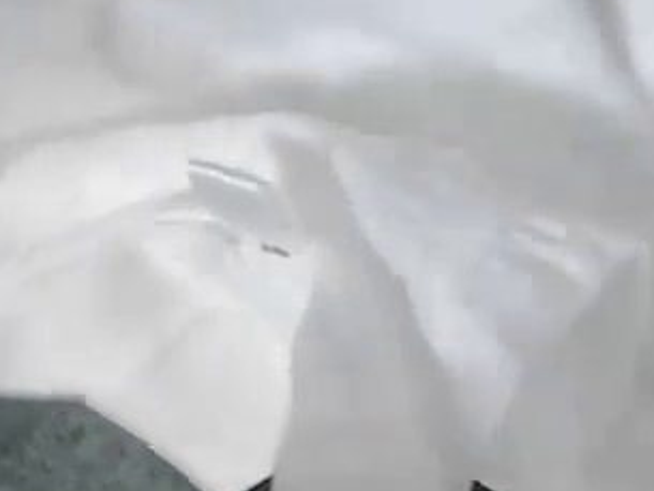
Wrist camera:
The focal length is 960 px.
What depth does the camera see the spot at x=569, y=52 at, in inches? A rough figure will do.
Answer: 6 inches.
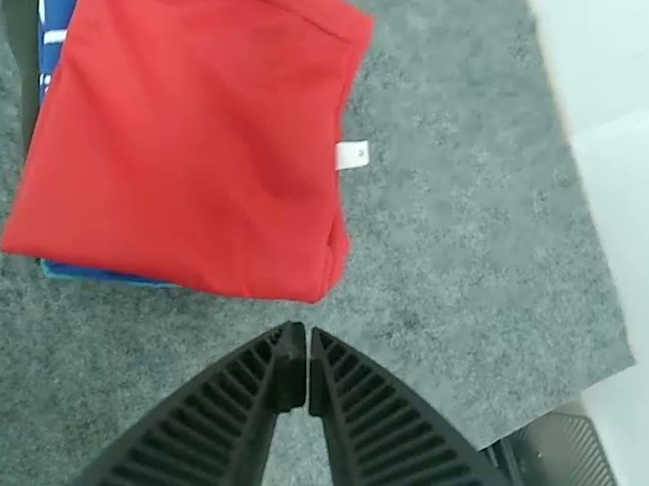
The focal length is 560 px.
What depth does the camera see the red shirt @ x=183, y=124 at?
A. 10 inches
B. 17 inches
C. 6 inches
Answer: A.
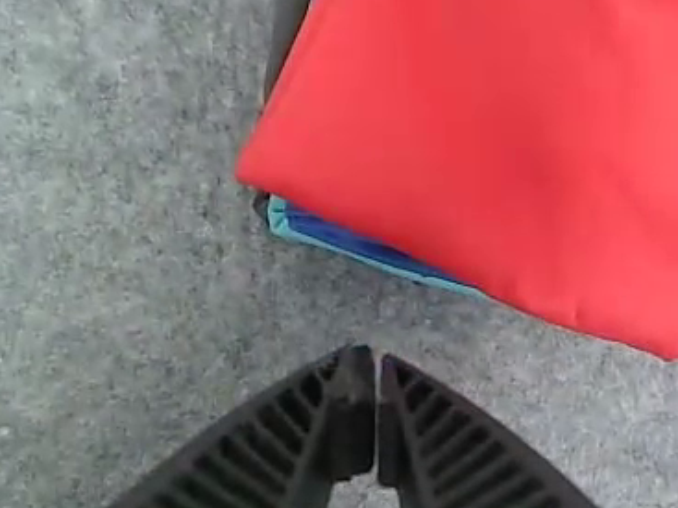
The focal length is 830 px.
What depth does the camera see the red shirt @ x=560, y=72 at?
A. 9 inches
B. 17 inches
Answer: A.
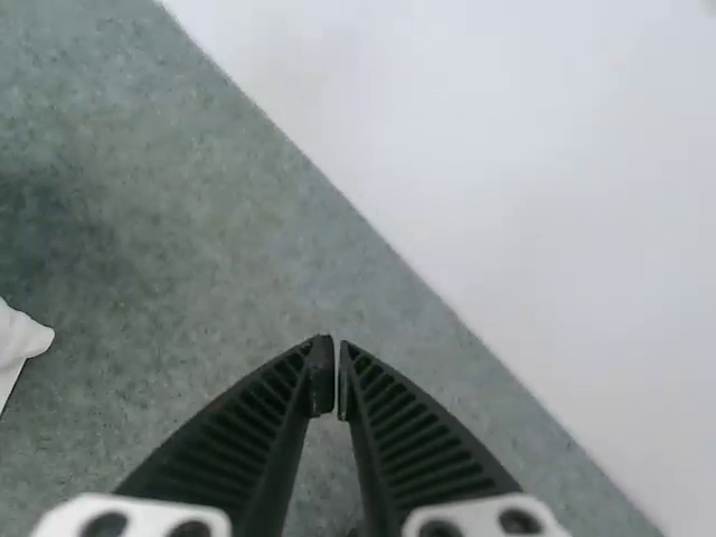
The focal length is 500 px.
What depth does the camera see the spot at x=605, y=273 at?
A. 31 inches
B. 10 inches
C. 55 inches
D. 18 inches
Answer: D.
